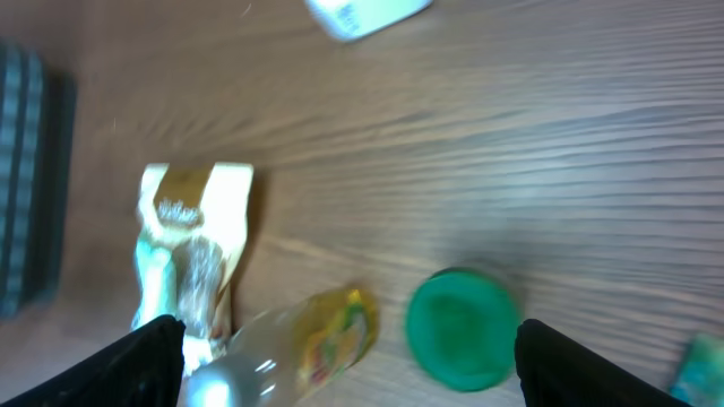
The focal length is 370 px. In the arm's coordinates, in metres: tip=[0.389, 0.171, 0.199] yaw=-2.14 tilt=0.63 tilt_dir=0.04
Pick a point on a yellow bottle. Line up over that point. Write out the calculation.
Yellow bottle: at (292, 349)
Where the gripper would land: (442, 278)
Offset right in the image ≈ -0.078 m
Offset up in the image ≈ -0.040 m
Image right, in the arm's axes = (cos(yaw), sin(yaw)) = (cos(-2.14), sin(-2.14)) = (-0.539, -0.842)
Image up, in the arm's axes = (-sin(yaw), cos(yaw)) = (0.842, -0.539)
Move = offset right * image right + offset up * image up = -0.078 * (-0.539, -0.842) + (-0.040) * (0.842, -0.539) = (0.008, 0.087) m
Target = tip + move = (0.389, 0.171) + (0.008, 0.087) = (0.397, 0.258) m
Length of the move = sqrt(0.008^2 + 0.087^2) = 0.087 m
Already lined up (within 0.02 m)? 0.087 >= 0.02, so no
